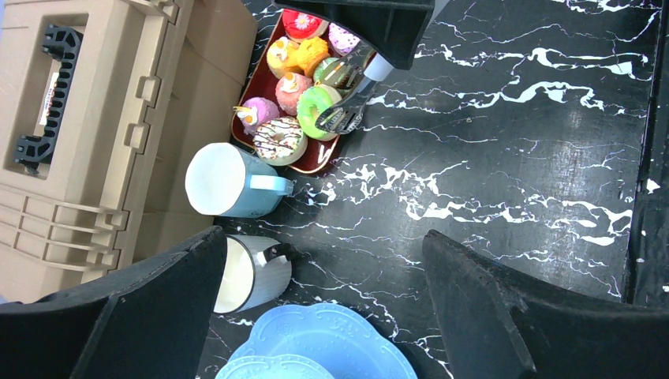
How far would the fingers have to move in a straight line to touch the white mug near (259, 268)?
~0.241 m.
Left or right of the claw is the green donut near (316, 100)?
Left.
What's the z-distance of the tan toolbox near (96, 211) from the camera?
~0.313 m.
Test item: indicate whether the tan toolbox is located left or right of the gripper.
Left.
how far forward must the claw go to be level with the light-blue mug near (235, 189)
~0.158 m.
